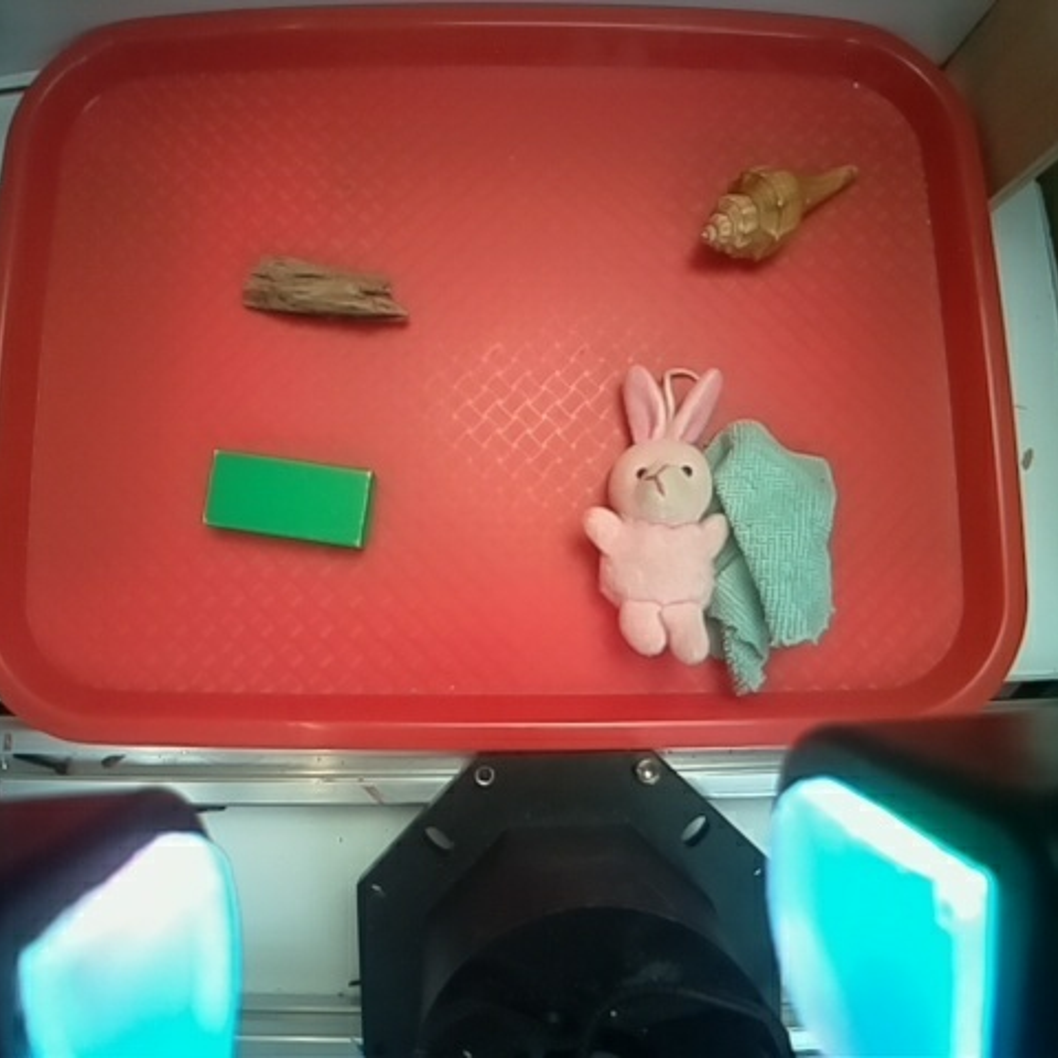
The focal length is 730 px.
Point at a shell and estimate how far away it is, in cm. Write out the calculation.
Pixel: (774, 214)
Edge pixels: (749, 171), (797, 225)
Span in the image = sqrt((797 - 749)^2 + (225 - 171)^2) = 72 px
True span ≈ 2.9 cm
Distance from the camera = focal length * true span / span in the image = 730 * 2.9 / 72 = 29.4 cm
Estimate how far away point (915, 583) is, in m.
0.287
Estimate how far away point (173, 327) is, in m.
0.290
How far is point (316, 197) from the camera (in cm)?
29.7
